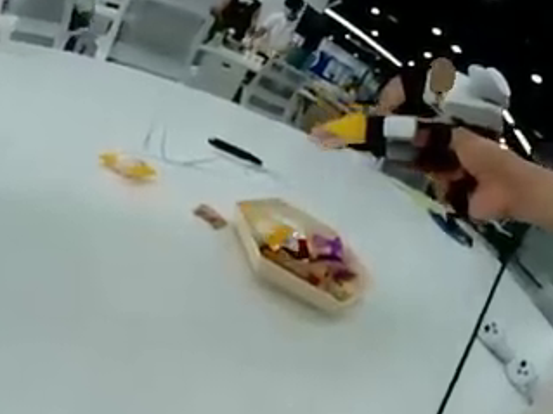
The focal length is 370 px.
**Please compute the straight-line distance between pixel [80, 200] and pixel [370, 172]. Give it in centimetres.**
~123.0 centimetres

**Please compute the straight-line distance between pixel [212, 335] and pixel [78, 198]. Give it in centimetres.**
~21.8 centimetres

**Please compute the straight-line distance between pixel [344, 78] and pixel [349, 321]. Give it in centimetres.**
~572.0 centimetres

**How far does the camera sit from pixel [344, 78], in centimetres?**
~562.1 centimetres

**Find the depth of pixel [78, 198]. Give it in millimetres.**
~373 millimetres

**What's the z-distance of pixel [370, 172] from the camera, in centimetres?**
~144.2 centimetres

